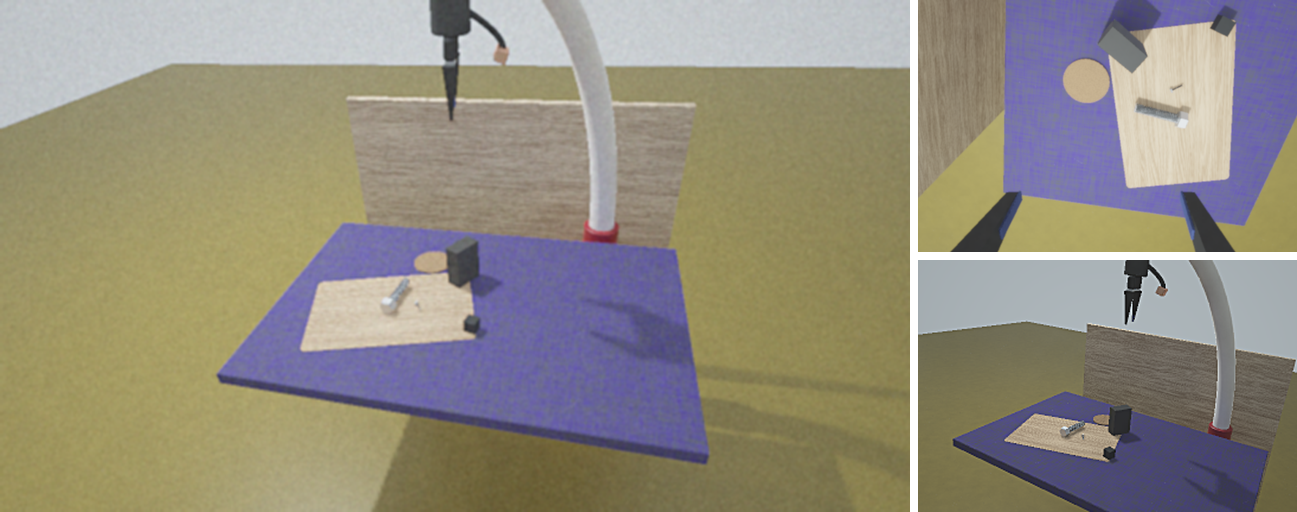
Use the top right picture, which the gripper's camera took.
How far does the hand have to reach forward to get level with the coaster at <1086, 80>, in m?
0.398
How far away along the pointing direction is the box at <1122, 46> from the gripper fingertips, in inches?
11.8
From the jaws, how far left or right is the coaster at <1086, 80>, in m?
0.060 left
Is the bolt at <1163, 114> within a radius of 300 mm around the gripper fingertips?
no
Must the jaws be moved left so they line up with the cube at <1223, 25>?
no
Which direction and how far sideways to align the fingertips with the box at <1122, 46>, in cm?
1.1 right
